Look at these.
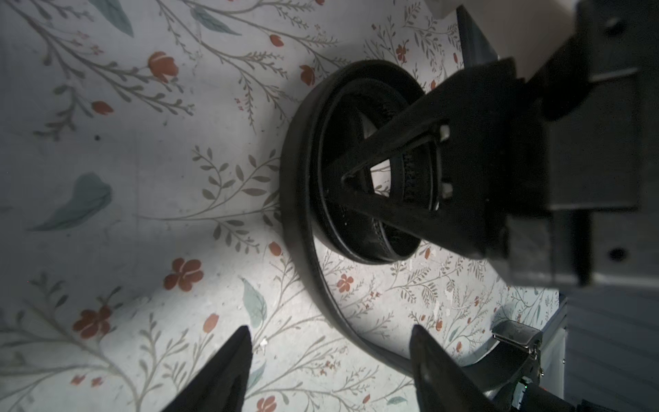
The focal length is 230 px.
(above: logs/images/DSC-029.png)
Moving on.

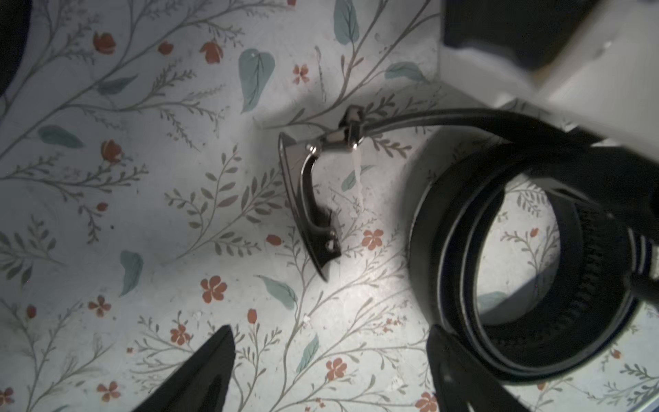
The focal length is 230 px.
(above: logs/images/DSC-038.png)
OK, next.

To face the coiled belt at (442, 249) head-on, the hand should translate 0.06 m right and 0.01 m up.
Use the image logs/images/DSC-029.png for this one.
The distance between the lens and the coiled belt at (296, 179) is 0.12 m.
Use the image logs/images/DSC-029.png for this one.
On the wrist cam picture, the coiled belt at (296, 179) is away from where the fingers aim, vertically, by 0.05 m up.
